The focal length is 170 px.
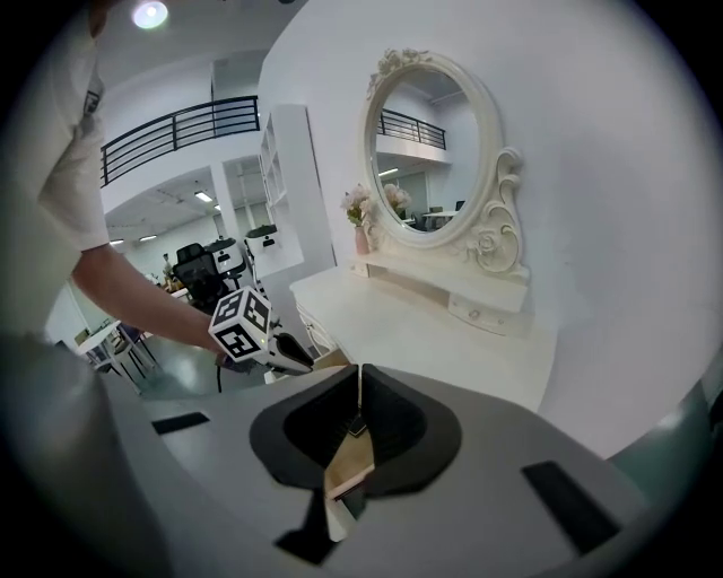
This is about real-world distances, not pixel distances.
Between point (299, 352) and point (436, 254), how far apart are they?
1.657 feet

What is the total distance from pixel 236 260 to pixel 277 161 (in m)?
1.559

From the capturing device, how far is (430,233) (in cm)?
54.4

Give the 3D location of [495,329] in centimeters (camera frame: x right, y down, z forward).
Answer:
(32.0, 10.2, 34.6)

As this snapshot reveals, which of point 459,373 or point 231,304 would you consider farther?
point 459,373

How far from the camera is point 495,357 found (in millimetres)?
303

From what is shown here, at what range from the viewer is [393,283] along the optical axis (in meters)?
0.680

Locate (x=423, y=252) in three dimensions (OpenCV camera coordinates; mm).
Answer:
(221, -126, 597)

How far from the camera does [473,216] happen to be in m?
0.390

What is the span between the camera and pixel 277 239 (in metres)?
2.246

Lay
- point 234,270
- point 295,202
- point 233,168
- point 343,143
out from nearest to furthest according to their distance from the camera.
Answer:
point 343,143 < point 295,202 < point 234,270 < point 233,168

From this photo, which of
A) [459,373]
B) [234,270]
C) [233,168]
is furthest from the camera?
[233,168]

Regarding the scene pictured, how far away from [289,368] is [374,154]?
79.5cm

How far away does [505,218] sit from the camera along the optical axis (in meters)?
0.332

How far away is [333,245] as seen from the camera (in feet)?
4.263

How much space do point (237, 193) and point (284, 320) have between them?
4096mm

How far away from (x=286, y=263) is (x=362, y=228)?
800 mm

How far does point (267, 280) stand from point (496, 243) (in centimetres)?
126.7

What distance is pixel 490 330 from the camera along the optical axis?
0.356 meters

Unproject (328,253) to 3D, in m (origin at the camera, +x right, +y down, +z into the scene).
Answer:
(-0.269, -0.265, 1.322)

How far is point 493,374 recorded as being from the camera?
0.271m

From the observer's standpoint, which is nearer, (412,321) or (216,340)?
(216,340)

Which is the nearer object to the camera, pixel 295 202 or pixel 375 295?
pixel 375 295
